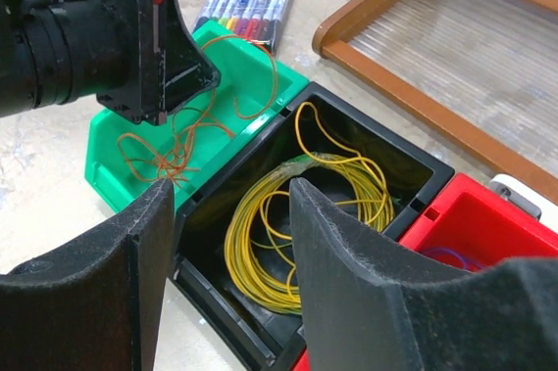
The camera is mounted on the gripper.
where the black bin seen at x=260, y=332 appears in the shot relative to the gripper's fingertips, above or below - Below.
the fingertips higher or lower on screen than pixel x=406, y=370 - Higher.
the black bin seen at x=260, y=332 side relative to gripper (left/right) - Right.
